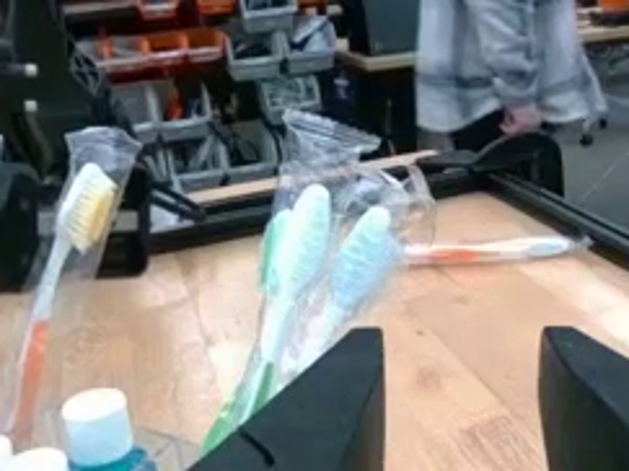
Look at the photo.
Tell me how far into the scene point x=438, y=301 sits, measured from the camera. I need it in millimeters.
=> 576
How far back from the lens is point x=627, y=260 in millimeters?
=> 592
is point x=345, y=451 more distant from the lens than point x=322, y=262
Reply YES or NO.
=> NO
How far is point x=467, y=205 from me, looking through this camera in millimeters?
=> 758
Give the depth of point x=570, y=226 relative to the camera. I need it in millimeters.
=> 659
What's the distance from my viewpoint to point x=231, y=340 in millimeters?
=> 562
